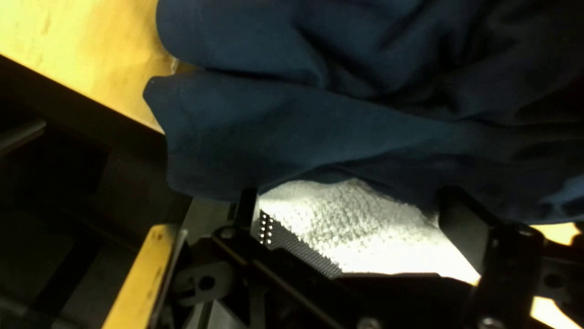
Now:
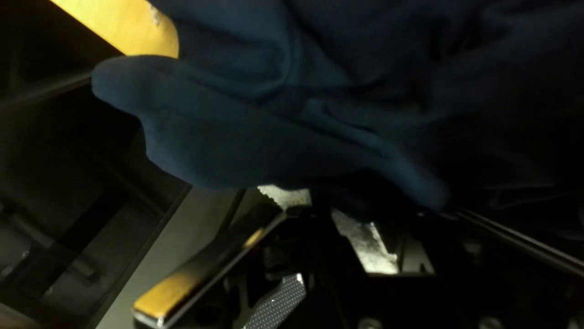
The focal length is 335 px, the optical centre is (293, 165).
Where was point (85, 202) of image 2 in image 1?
[55, 259]
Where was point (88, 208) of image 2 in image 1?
[59, 265]
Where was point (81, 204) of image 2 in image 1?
[51, 262]
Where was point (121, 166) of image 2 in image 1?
[88, 215]
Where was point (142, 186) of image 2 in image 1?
[115, 231]
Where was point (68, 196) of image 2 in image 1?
[35, 257]
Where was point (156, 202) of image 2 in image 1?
[132, 245]
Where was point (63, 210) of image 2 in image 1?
[33, 273]
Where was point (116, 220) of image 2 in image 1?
[92, 271]
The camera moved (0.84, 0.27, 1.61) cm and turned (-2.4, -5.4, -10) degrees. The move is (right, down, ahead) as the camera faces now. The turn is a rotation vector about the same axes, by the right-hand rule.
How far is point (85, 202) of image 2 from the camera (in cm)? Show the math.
Same point in image 1: (55, 259)
Lens distortion: small
Without the rotation = (55, 259) rotated by (2.4, 5.4, 10) degrees = (91, 202)
Parallax in x = 91 − 85 = 6 px, too small to triangulate
Estimated depth ≈ 104.1 cm
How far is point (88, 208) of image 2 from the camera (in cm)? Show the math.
Same point in image 1: (59, 265)
Lens distortion: small
Without the rotation = (59, 265) rotated by (2.4, 5.4, 10) degrees = (93, 208)
Parallax in x = 93 − 88 = 5 px, too small to triangulate
Estimated depth ≈ 104.6 cm
